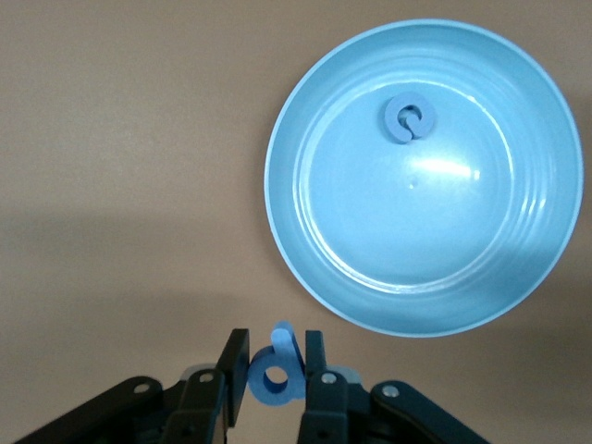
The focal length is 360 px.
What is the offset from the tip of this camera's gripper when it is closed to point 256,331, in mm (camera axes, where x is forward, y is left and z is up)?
(98, 20, -15)

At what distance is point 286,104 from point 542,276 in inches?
7.70

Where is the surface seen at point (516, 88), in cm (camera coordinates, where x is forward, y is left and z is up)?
(22.7, -13.9, 8.8)

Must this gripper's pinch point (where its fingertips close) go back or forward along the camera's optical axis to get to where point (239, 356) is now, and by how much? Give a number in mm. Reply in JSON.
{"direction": "back", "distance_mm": 28}

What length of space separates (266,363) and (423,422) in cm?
7.1

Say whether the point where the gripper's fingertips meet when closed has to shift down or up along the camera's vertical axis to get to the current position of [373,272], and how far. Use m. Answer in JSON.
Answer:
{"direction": "up", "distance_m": 0.030}

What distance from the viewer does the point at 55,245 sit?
0.853 ft

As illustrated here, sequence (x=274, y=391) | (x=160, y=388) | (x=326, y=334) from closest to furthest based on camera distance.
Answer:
(x=160, y=388)
(x=274, y=391)
(x=326, y=334)

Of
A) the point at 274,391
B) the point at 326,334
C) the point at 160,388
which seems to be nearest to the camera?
the point at 160,388

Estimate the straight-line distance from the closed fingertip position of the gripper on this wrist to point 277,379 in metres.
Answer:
0.057

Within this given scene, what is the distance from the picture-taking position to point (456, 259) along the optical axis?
24.9 cm

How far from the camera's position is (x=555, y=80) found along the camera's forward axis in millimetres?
242

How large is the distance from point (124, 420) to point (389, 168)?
0.675 feet

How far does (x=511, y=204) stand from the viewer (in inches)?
9.54

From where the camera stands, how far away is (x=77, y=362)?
26.7cm

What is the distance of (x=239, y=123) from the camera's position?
0.250 meters

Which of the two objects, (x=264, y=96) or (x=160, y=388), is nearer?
(x=160, y=388)

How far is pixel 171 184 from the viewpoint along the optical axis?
0.834ft

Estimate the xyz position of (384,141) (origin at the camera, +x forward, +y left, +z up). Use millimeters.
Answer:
(243, -58, 57)

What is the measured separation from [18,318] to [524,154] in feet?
1.245

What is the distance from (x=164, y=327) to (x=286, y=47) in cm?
21.8

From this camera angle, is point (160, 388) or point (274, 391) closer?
point (160, 388)

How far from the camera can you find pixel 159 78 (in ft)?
0.815

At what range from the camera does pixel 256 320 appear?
0.261 metres

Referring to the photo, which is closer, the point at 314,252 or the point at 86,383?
the point at 314,252

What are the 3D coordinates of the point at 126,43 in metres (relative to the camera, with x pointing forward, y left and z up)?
(0.247, 0.120, 0.127)

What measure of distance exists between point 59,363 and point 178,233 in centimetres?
13.6
